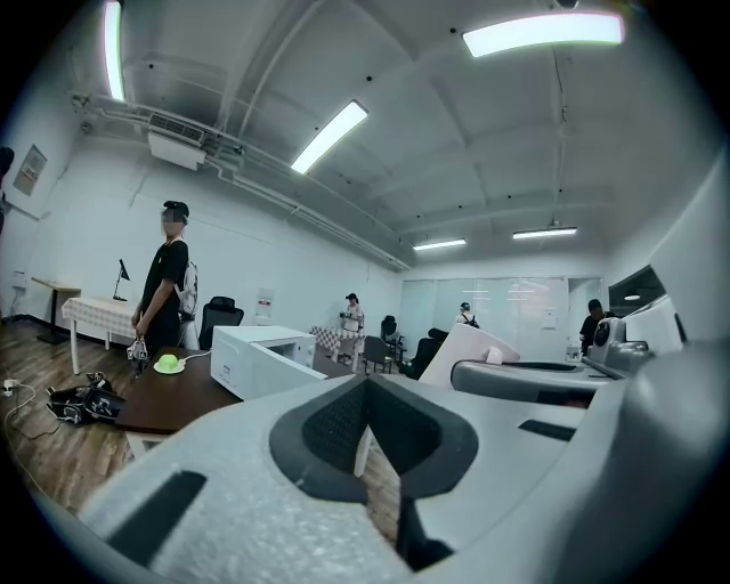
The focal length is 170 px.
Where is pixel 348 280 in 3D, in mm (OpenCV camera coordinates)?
(-401, -223, 4097)

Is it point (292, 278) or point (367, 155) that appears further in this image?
point (292, 278)

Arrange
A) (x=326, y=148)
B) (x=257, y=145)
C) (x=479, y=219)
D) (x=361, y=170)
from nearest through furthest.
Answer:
(x=326, y=148) < (x=257, y=145) < (x=361, y=170) < (x=479, y=219)

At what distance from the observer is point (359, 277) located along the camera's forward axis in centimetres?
438.5

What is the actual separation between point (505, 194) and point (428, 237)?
2.464m

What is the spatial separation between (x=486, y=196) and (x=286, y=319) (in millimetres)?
4677

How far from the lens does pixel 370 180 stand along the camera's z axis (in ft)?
10.183

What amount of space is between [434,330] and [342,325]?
2.368 metres

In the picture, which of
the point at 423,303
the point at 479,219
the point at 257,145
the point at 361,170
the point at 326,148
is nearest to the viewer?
the point at 326,148

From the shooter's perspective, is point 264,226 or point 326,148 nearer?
point 326,148

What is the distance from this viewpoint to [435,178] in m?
2.784

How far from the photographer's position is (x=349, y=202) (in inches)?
105.04

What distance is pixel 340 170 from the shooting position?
2.886 m

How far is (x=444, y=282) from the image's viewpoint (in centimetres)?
455.0

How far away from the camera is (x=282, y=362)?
47.2 centimetres

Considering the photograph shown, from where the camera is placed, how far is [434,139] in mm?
2014

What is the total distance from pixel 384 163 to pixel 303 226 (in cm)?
194.6

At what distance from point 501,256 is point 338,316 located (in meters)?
4.303

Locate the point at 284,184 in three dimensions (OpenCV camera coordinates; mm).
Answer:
(-1438, -1880, 2632)

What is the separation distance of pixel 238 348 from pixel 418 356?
6.740 ft

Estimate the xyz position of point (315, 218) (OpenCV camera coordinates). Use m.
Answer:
(-0.911, -1.300, 2.956)

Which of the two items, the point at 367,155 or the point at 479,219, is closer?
the point at 367,155

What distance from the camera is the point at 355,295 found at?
3707 mm
